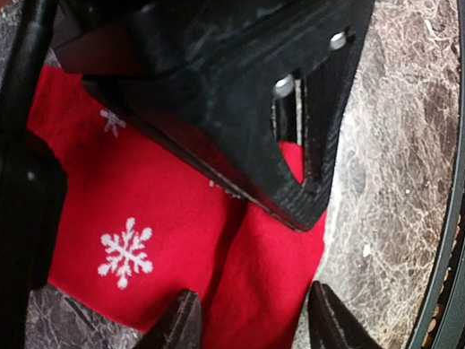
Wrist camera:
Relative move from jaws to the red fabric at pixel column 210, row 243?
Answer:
left 15 millimeters; up 7 millimeters; forward 19 millimeters
